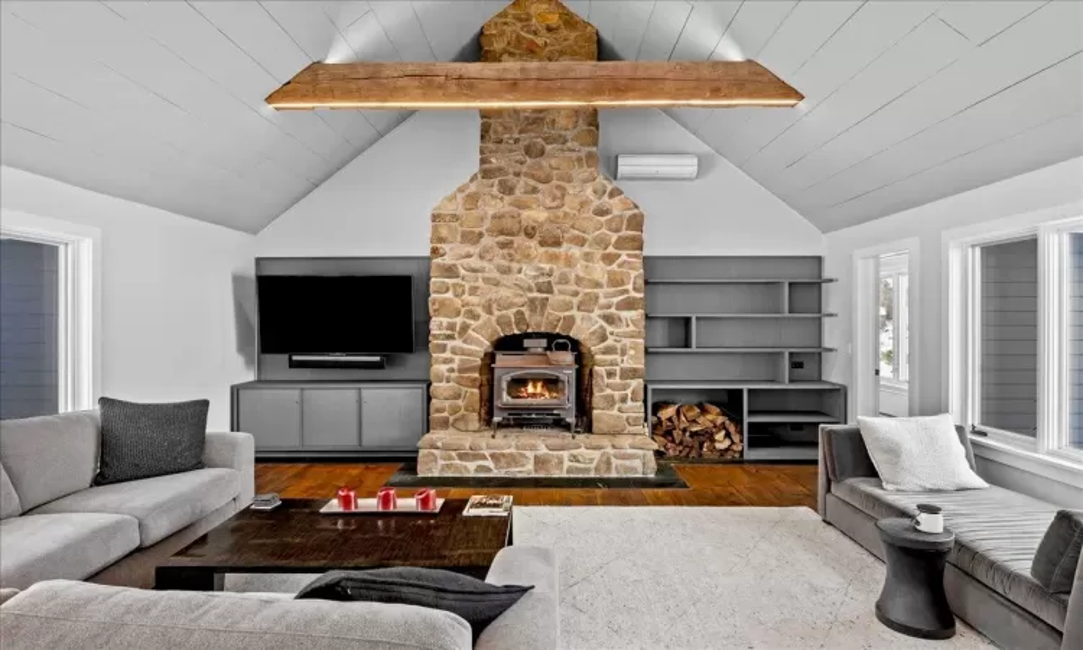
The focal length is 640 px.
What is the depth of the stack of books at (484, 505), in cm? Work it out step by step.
Edge pixels: (465, 506), (512, 506)
Actual size ≈ 22.8 cm
Size in pixels = 512 - 465 = 47 px
Depth = focal length × actual size / size in pixels = 640 × 22.8 / 47 = 310.5 cm
